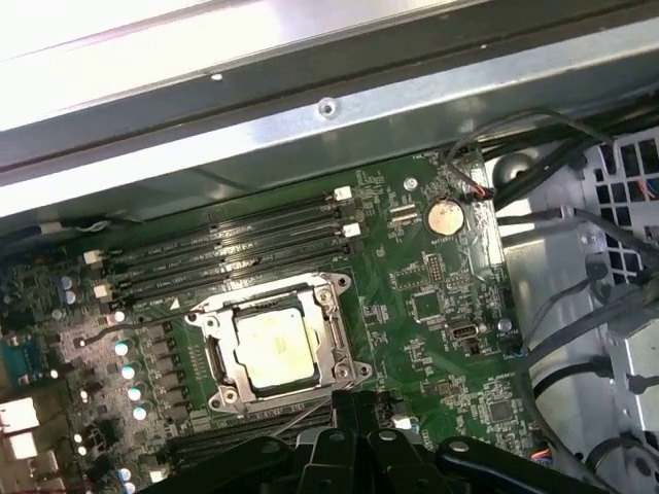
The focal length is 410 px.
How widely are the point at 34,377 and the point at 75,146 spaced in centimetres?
22.4

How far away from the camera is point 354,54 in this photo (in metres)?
0.089

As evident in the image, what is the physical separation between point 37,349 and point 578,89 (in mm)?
327

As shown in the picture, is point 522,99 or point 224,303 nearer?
point 522,99

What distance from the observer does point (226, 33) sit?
26.0 cm

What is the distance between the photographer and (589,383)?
10.06 inches

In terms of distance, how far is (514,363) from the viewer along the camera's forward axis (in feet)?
0.800

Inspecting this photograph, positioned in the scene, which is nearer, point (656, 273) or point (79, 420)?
point (656, 273)

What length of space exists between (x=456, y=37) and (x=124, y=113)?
7.6 cm

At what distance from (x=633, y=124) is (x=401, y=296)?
0.154m

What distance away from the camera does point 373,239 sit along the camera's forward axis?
0.791ft

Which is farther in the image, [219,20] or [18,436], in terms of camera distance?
[219,20]

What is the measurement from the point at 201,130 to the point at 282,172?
0.107m

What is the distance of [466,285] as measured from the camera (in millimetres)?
241

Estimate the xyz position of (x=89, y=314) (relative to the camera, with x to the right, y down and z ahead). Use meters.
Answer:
(-0.147, 0.039, 0.251)

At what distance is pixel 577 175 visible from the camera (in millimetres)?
250

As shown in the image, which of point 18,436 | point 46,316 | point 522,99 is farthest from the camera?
point 46,316

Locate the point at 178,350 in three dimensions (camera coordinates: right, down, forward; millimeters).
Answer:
(-91, 61, 250)

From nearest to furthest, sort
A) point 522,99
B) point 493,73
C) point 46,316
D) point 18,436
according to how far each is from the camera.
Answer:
point 493,73 → point 522,99 → point 18,436 → point 46,316

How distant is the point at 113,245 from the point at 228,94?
0.623 ft

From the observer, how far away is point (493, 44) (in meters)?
0.089

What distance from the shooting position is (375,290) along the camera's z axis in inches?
9.57

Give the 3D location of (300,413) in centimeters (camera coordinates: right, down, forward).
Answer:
(-1.6, 9.9, 24.9)
